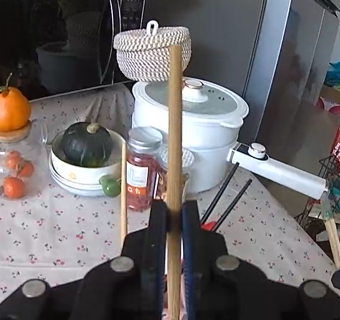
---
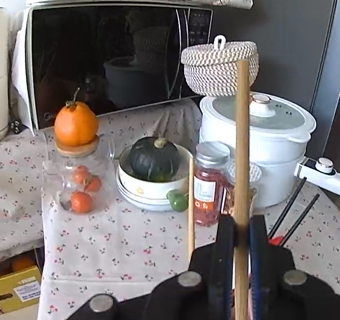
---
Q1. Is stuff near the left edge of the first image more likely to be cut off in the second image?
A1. No.

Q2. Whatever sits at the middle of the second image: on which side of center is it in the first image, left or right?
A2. Left.

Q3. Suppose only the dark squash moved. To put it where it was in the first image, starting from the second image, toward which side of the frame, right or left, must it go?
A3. Left.

